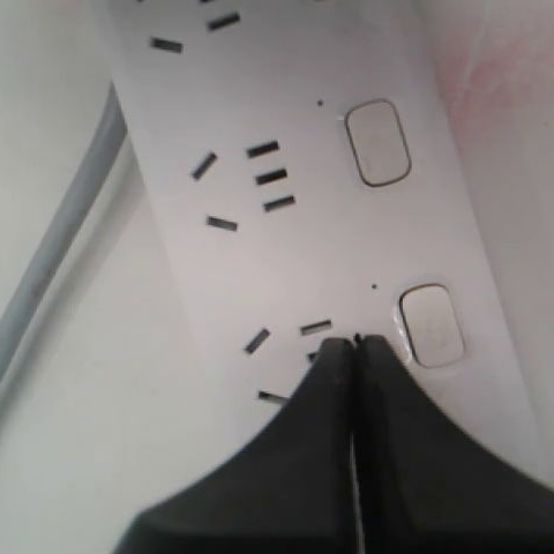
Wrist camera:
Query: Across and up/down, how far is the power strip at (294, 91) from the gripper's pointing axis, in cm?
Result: left 1.3, up 6.2
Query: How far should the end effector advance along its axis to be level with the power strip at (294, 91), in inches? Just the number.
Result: 0.7
